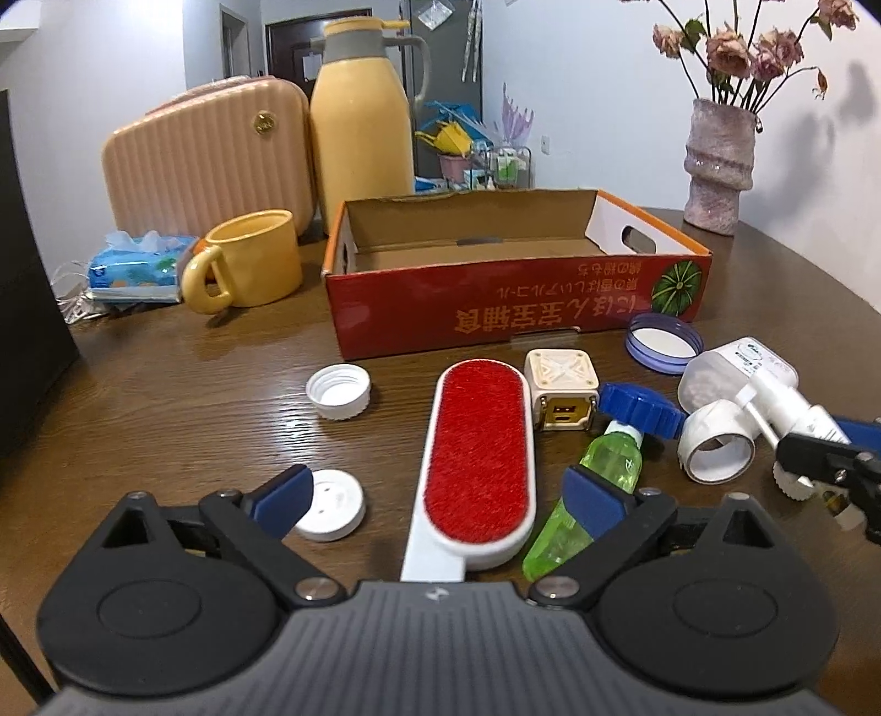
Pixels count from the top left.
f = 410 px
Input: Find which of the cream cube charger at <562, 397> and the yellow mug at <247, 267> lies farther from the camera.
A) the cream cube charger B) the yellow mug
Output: B
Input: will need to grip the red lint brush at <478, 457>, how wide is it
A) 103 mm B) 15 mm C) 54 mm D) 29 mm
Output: C
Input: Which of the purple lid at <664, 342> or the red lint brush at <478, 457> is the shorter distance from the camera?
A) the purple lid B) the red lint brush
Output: B
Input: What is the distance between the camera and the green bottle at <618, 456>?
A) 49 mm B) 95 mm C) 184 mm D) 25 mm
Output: C
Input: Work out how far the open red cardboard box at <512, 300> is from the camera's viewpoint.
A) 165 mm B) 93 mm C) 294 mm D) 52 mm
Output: C
